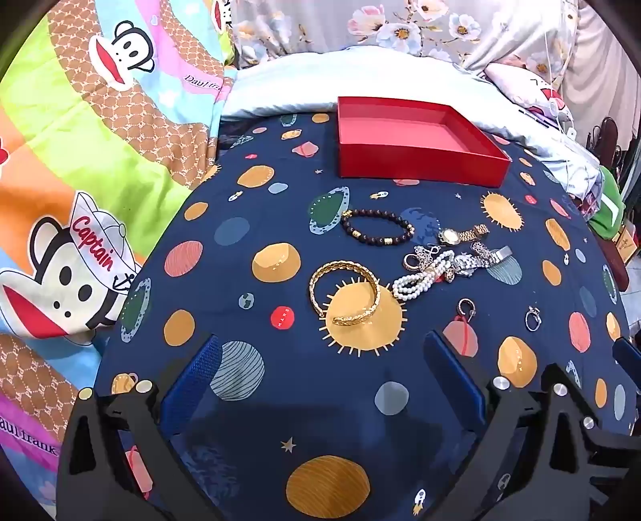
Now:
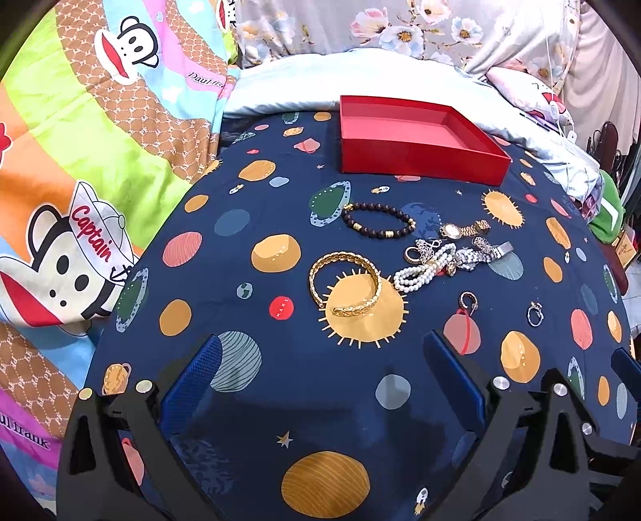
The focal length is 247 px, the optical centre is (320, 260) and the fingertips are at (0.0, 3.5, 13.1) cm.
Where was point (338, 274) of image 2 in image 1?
[337, 283]
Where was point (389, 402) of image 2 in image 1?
[387, 408]
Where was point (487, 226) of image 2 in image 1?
[486, 230]
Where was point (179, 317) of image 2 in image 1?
[183, 327]
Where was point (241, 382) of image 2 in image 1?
[245, 391]
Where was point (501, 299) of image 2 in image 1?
[499, 305]
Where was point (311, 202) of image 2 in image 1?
[309, 209]
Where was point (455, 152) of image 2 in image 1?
[454, 155]
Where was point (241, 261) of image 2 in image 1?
[242, 271]
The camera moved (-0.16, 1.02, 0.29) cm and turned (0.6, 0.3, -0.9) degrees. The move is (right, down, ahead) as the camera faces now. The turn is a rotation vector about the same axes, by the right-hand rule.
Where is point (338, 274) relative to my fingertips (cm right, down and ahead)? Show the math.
Same point in image 1: (337, 283)
Lens distortion: small
Without the rotation = (337, 283) rotated by (-0.6, -0.3, 0.9) degrees = (335, 286)
Shift in y = 286 - 274 = 12 px
Pixels from centre = 286 - 260 = 26 px
Depth = (focal length · move down - pixels from centre · move ahead) / shift = (247 · 1.02 - 26 · 0.29) / 12 = (251.94 - 7.54) / 12 = 244.4 / 12 = 20.4 cm
Right of the camera = (x - centre x) · depth / focal length = (338 - 320) · 20.4 / 247 = 1.5 cm
Down from the camera = (y - centre y) · depth / focal length = (274 - 260) · 20.4 / 247 = 1.2 cm
From the fingertips = (right, down, depth) - fingertips = (1.5, 1.2, 20.4) - (0.0, 3.5, 13.1) = (1.5, -2.3, 7.3) cm
Between the fingers? no
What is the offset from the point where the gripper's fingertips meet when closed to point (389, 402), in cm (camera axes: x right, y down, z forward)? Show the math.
Same point in image 1: (387, 408)
Lens distortion: too large to triangulate
Depth ≈ 13.9 cm
Right of the camera ≈ 4.6 cm
Down from the camera ≈ 9.4 cm
From the fingertips = (right, down, depth) - fingertips = (4.6, 9.4, 13.9) - (0.0, 3.5, 13.1) = (4.6, 5.9, 0.8) cm
Between the fingers? no
